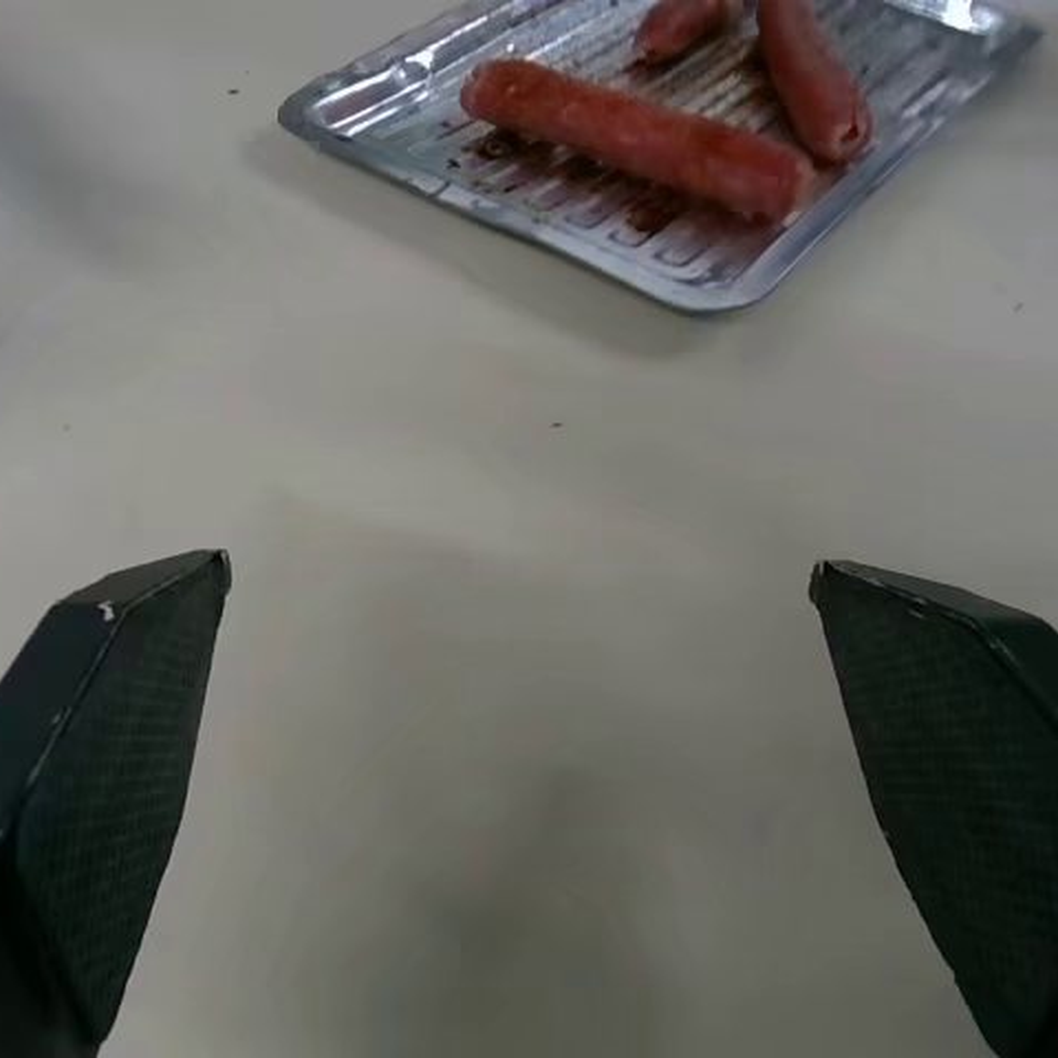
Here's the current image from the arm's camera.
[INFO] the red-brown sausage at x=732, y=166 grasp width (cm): 1.8
